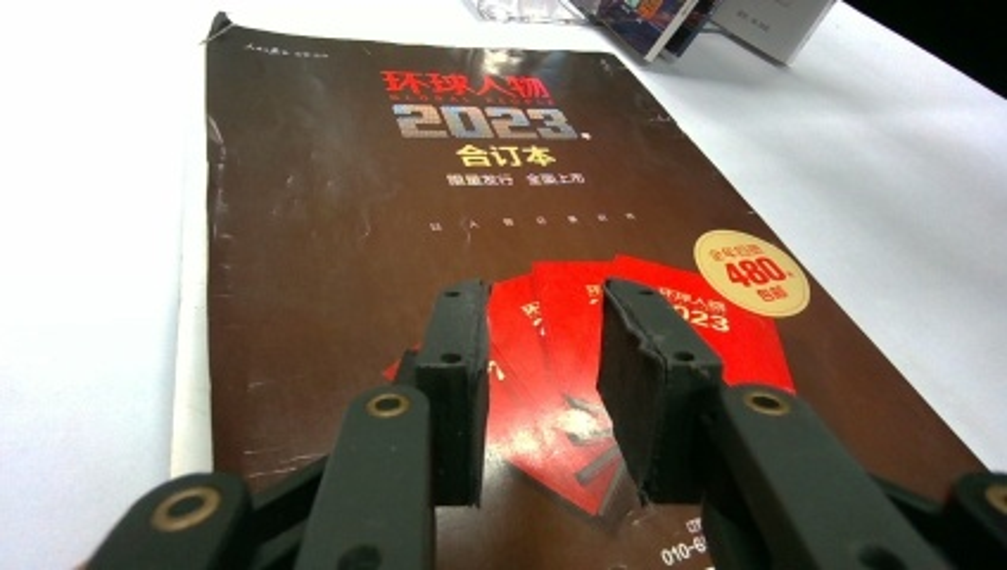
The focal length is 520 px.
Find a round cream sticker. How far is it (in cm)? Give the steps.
Position in the image: (751, 271)
Edges: (694, 245), (809, 302)
Apparent size = sqrt((809 - 694)^2 + (302 - 245)^2) = 128 px
Physical size ≈ 4.7 cm
Distance from the camera = focal length * physical size / apparent size = 520 * 4.7 / 128 = 19.1 cm
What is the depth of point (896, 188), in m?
0.28
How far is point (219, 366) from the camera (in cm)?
12.2
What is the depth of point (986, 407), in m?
0.18
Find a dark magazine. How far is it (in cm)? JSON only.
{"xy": [476, 226], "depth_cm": 17.6}
